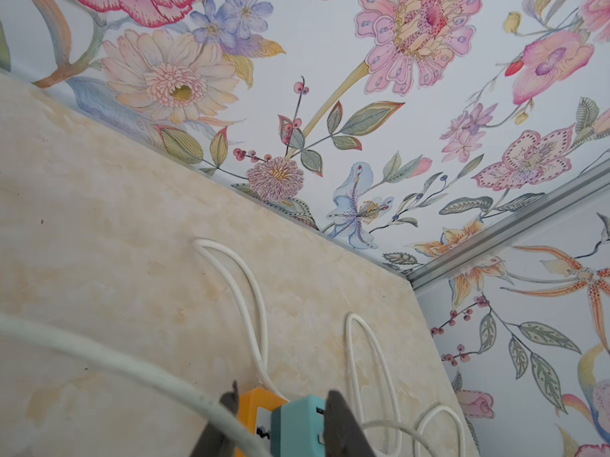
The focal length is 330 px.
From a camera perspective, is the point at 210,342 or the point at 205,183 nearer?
the point at 210,342

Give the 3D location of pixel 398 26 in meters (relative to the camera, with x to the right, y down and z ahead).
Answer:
(0.101, -0.208, 0.369)

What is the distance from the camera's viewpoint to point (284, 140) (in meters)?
0.449

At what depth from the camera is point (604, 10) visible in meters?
0.411

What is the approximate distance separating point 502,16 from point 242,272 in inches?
15.76

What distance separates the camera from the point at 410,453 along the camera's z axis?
1.454 ft

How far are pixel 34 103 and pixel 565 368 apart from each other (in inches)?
32.67

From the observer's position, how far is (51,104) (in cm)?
30.8

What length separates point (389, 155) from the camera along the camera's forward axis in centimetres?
51.4

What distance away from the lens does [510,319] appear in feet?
2.231

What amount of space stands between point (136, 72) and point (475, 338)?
0.738 m

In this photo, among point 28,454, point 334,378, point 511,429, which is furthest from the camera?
point 511,429

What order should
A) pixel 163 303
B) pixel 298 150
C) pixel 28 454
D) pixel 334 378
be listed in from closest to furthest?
pixel 28 454
pixel 163 303
pixel 334 378
pixel 298 150

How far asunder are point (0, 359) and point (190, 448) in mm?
139

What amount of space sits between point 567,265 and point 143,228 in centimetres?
72.0

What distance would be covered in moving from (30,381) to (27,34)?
0.956 feet

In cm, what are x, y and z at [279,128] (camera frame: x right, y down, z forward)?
(-3.5, -12.2, 43.3)

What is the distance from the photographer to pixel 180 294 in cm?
30.8

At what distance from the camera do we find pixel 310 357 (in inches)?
15.63

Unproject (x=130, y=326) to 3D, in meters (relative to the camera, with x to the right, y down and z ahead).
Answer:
(-0.141, 0.073, 0.260)

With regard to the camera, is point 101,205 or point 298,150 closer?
point 101,205

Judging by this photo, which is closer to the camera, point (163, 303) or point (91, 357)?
point (91, 357)

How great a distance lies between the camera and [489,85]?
0.455 metres
